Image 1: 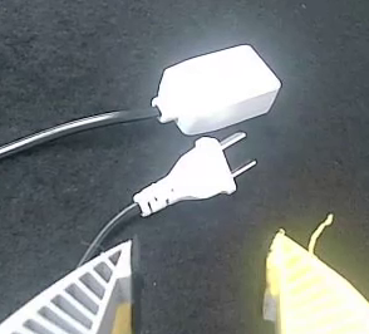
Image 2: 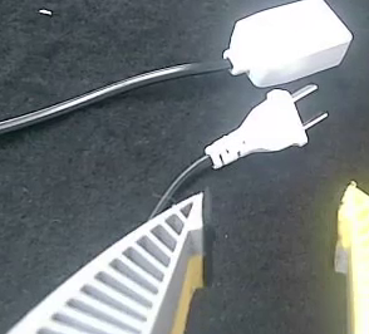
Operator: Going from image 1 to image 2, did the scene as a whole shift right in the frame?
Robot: yes
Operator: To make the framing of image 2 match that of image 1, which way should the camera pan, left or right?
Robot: right
